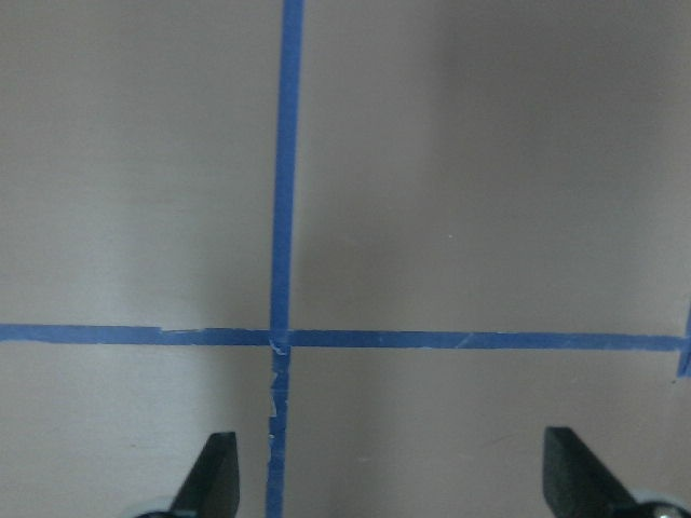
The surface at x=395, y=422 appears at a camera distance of 291 mm.
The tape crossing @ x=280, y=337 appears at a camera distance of 275 mm.
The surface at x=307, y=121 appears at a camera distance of 255 mm.
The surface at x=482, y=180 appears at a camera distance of 269 mm.
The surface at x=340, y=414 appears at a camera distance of 287 mm.
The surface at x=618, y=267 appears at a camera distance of 286 mm.
